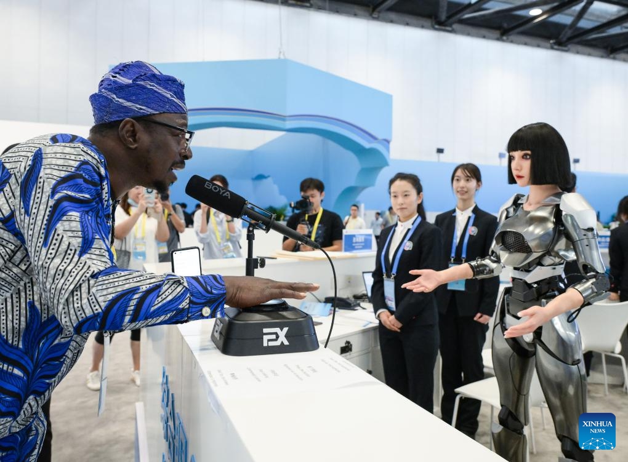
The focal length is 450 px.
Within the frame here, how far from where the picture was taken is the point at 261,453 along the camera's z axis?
0.56 meters

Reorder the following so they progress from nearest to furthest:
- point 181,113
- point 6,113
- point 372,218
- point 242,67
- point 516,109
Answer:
1. point 181,113
2. point 242,67
3. point 6,113
4. point 372,218
5. point 516,109

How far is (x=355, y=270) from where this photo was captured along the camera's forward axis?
11.4 feet

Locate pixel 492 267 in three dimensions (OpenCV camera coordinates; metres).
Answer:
(0.77, 0.16, 1.94)

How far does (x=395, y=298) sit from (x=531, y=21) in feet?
41.8

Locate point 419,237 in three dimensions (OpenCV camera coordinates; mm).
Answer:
(549, 35, 2330)

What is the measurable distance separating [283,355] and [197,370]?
179 mm

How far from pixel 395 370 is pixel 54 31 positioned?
400 inches

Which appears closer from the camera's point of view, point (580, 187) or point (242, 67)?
point (242, 67)

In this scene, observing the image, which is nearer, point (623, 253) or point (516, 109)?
point (623, 253)

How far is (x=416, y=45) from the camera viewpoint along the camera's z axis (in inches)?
487

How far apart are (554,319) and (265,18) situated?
10971 mm

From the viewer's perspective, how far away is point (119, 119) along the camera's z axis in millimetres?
872

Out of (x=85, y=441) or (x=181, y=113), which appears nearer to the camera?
(x=181, y=113)

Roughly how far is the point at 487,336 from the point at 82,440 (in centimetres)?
291

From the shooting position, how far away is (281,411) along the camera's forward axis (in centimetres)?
68

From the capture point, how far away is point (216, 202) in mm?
1071

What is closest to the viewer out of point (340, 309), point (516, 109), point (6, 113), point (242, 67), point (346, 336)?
point (346, 336)

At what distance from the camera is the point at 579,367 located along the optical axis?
1.71 m

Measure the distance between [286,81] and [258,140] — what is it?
4550mm

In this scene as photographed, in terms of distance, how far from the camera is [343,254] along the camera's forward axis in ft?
10.9

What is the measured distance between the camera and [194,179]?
1091mm

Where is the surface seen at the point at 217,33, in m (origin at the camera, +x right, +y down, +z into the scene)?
(-2.27, -4.65, 10.53)
